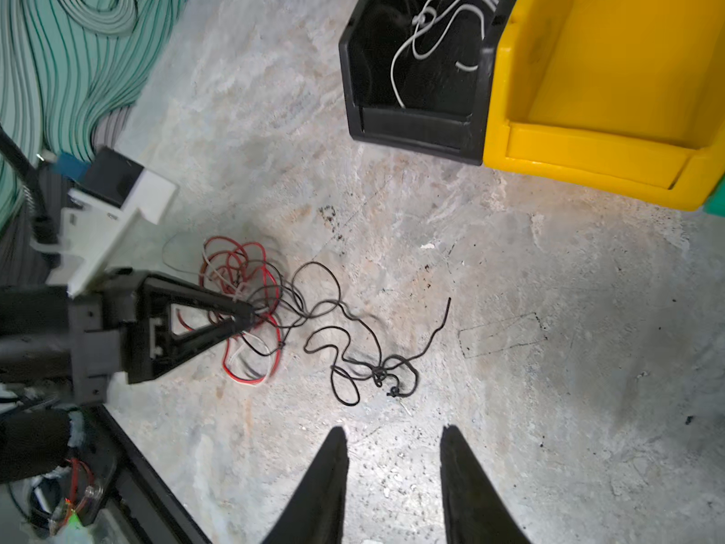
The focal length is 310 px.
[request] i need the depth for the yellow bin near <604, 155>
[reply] ~6.3 inches.
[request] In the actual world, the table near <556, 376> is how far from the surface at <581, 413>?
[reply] ~0.9 inches.
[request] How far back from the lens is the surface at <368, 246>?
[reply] ~10.6 inches.
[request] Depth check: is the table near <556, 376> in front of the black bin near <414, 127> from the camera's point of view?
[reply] Yes.
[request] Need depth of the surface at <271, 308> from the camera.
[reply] ~12.0 inches.
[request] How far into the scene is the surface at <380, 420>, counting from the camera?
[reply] ~9.0 inches.
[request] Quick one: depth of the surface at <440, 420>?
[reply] ~8.2 inches.
